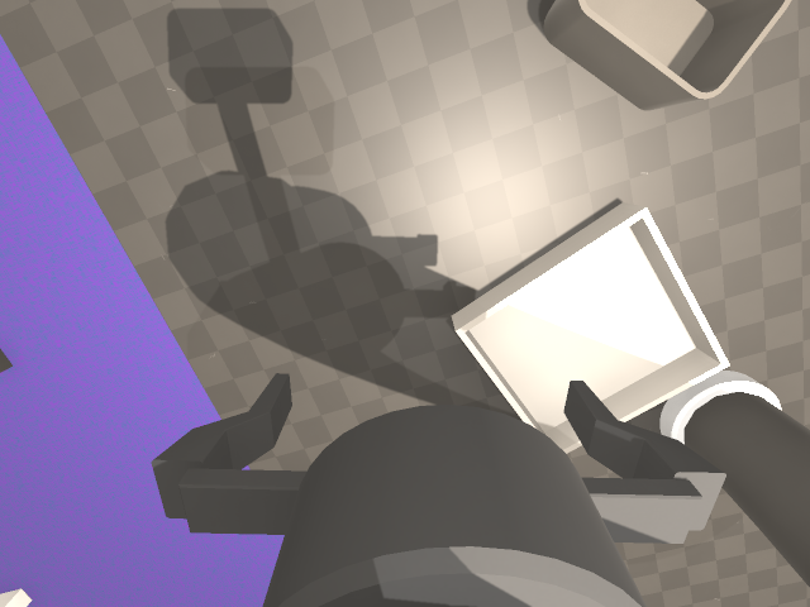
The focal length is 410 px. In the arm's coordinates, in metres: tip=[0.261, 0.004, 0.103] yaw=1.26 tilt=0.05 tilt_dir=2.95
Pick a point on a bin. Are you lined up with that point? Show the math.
Bin: pixel (670, 36)
Going straight down, the gripper lands at: (418, 267)
Offset right in the picture ≈ 0.157 m
Offset up in the picture ≈ 0.159 m
Picture right, in the arm's axes = (cos(yaw), sin(yaw)) = (cos(1.26), sin(1.26)) = (0.306, 0.952)
Picture up, in the arm's axes = (-sin(yaw), cos(yaw)) = (-0.952, 0.306)
Move = offset right · picture right + offset up · picture up = 0.157 · (0.306, 0.952) + 0.159 · (-0.952, 0.306) = (-0.103, 0.198) m
Target = tip + move = (0.261, 0.004) + (-0.103, 0.198) = (0.158, 0.202) m
Distance to move = √((-0.103)² + 0.198²) = 0.223 m
Lined up (within 0.02 m)? 0.223 ≥ 0.02, so no
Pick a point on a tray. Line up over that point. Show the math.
Tray: pixel (592, 326)
Going straight down, the gripper lands at: (418, 267)
Offset right in the picture ≈ 0.143 m
Offset up in the picture ≈ -0.046 m
Picture right, in the arm's axes = (cos(yaw), sin(yaw)) = (cos(1.26), sin(1.26)) = (0.306, 0.952)
Picture up, in the arm's axes = (-sin(yaw), cos(yaw)) = (-0.952, 0.306)
Move = offset right · picture right + offset up · picture up = 0.143 · (0.306, 0.952) + (-0.046) · (-0.952, 0.306) = (0.088, 0.122) m
Target = tip + move = (0.261, 0.004) + (0.088, 0.122) = (0.349, 0.126) m
Distance to move = √(0.088² + 0.122²) = 0.150 m
Lined up before the move (within 0.02 m)? 0.150 ≥ 0.02, so no
